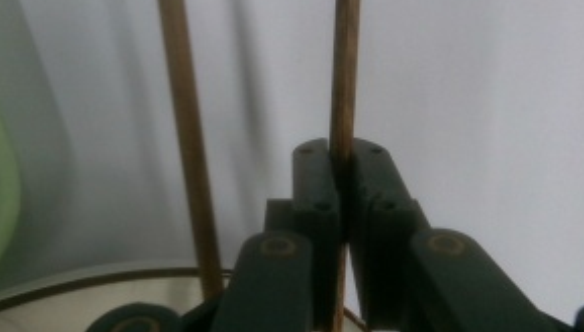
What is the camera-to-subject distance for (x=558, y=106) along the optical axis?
0.622ft

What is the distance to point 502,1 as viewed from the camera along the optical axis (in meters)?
0.153

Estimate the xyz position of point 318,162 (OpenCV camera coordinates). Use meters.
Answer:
(0.006, -0.001, 0.093)

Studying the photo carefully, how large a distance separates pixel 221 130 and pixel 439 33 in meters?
0.082

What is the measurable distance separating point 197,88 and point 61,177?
43 mm

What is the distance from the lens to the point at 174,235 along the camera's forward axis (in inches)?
5.15

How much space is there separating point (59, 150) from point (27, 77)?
0.066 ft

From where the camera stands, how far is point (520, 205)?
0.683ft

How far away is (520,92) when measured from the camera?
0.177 metres

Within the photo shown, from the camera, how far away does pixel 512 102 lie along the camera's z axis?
177 millimetres

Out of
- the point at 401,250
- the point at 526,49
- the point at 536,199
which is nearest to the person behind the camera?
the point at 401,250

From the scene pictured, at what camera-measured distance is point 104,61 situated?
0.110 metres

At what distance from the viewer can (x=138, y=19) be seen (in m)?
0.109

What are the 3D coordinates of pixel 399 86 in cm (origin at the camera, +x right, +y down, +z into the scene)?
(3.7, -2.7, 14.9)

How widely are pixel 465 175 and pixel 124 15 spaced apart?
143 millimetres

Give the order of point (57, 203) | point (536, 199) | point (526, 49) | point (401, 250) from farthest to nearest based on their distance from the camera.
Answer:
1. point (536, 199)
2. point (526, 49)
3. point (57, 203)
4. point (401, 250)

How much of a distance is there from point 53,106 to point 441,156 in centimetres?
13.5

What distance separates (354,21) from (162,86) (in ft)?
0.184

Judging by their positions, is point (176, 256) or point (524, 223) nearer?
point (176, 256)

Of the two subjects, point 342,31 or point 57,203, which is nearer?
point 342,31

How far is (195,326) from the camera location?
6.3cm

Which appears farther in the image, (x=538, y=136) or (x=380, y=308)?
(x=538, y=136)

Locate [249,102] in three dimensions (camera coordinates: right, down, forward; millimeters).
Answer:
(-13, -19, 130)
